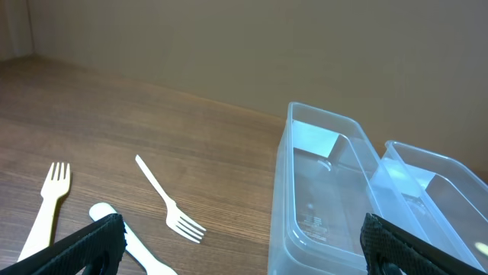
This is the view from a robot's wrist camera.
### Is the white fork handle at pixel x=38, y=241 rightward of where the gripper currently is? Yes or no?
no

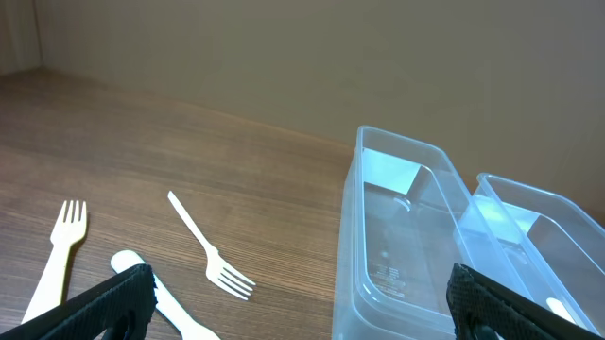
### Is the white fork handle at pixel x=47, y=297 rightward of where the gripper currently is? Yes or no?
no

